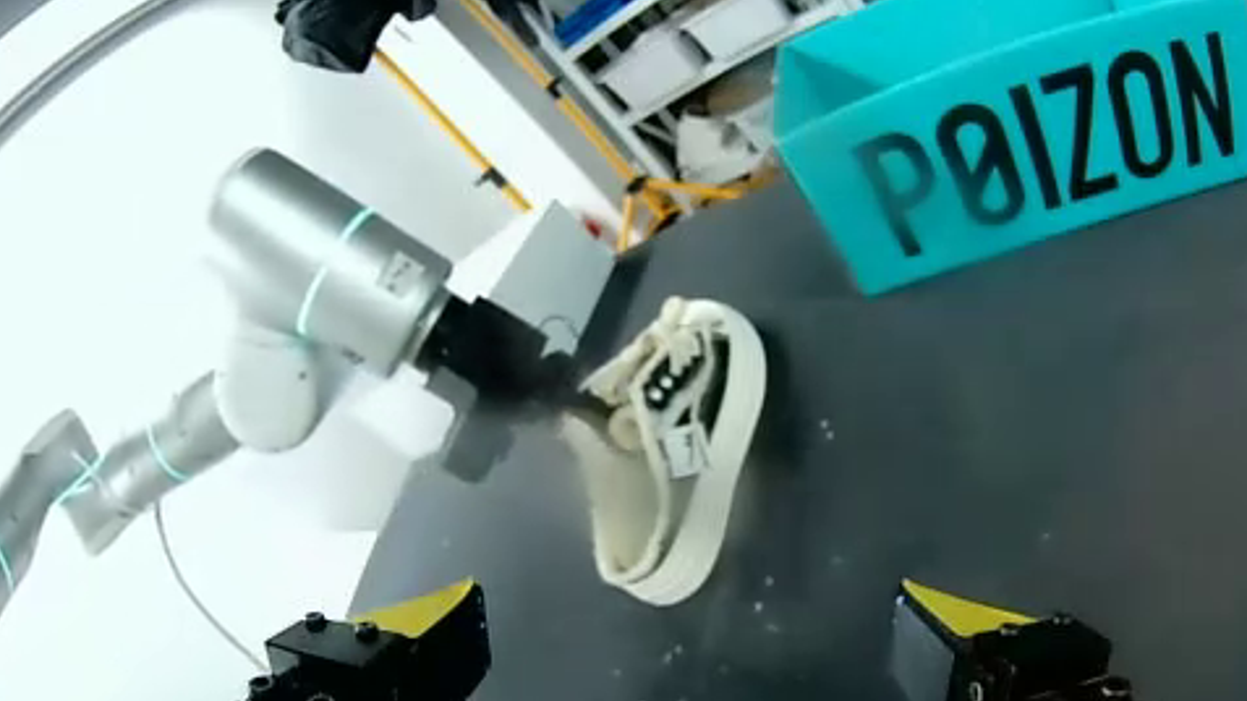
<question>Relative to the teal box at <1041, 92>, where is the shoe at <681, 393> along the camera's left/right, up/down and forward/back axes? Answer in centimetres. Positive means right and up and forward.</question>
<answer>[-23.3, -19.3, 12.6]</answer>
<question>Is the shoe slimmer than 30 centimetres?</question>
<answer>Yes</answer>
